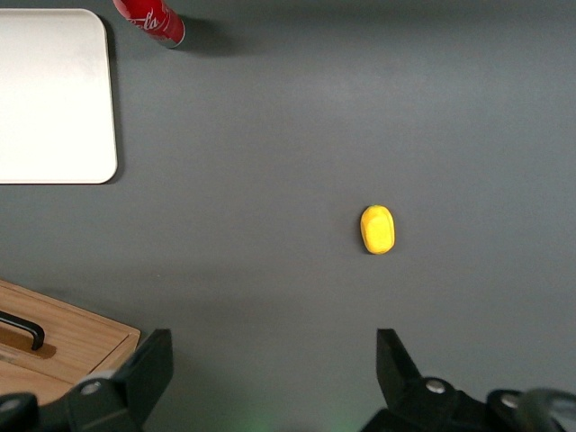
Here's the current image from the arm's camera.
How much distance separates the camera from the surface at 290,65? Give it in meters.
0.548 meters

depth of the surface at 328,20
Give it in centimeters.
53.7 centimeters

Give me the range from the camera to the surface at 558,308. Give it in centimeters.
62.0 centimeters

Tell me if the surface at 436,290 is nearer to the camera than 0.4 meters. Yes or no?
no

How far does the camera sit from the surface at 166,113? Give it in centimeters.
56.0 centimeters

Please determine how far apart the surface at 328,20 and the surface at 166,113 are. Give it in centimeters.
29.6 centimeters

